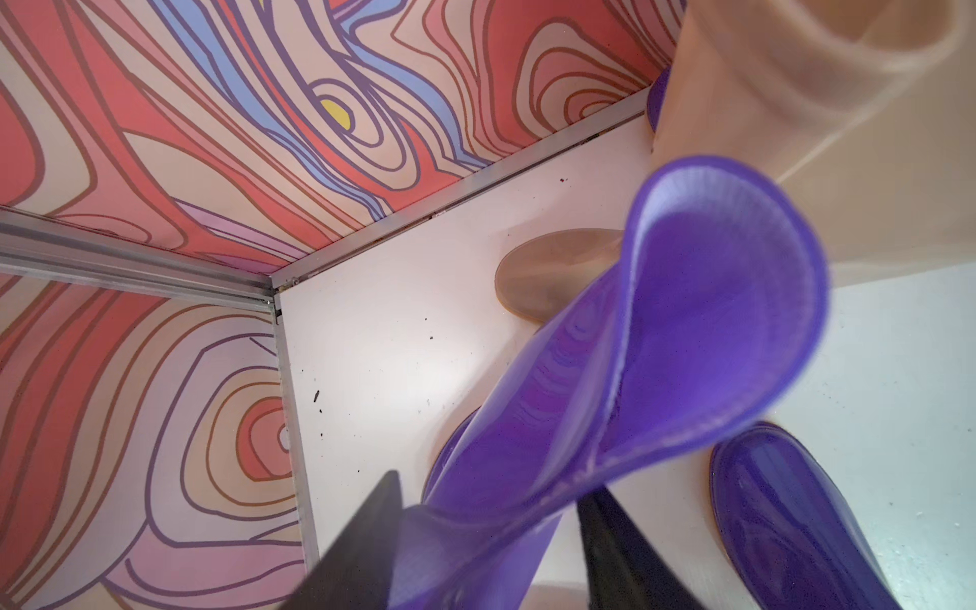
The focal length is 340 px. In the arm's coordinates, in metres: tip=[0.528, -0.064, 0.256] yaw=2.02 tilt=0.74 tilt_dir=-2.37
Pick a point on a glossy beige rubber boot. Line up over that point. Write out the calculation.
Glossy beige rubber boot: pixel (554, 265)
Where the gripper would land: (560, 415)
Error right in the image ≈ 0.006 m
Error up in the image ≈ 0.118 m
Image right, in the arm's axes = (cos(yaw), sin(yaw)) = (cos(2.02), sin(2.02)) = (-0.434, 0.901)
Image up, in the arm's axes = (-sin(yaw), cos(yaw)) = (-0.901, -0.434)
Move = error right × image right + error up × image up = 0.006 × (-0.434, 0.901) + 0.118 × (-0.901, -0.434) = (-0.109, -0.046) m
Goal = tip + move = (0.528, -0.064) + (-0.109, -0.046) = (0.419, -0.110) m
Distance to move = √((-0.109)² + (-0.046)²) = 0.118 m
Lined up already (within 0.02 m)? 0.118 ≥ 0.02, so no
